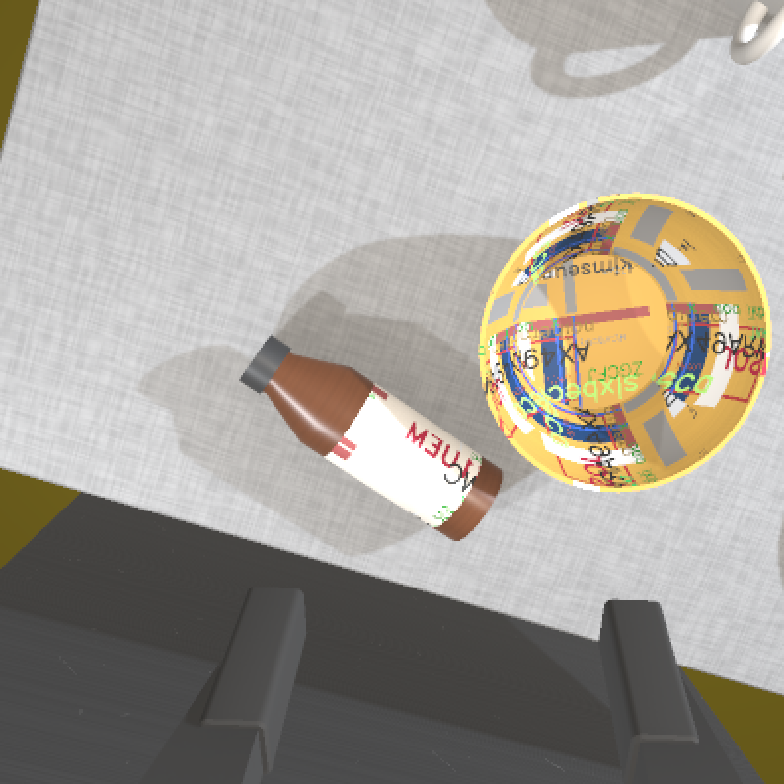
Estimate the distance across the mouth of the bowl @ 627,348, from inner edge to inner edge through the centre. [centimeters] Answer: 15
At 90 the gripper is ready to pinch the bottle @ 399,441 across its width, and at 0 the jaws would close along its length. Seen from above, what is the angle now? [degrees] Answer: 34
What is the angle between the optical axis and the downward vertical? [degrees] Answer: 11
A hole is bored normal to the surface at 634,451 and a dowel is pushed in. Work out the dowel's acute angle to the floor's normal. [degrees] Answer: 66
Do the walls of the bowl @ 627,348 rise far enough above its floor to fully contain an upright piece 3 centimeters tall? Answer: Yes
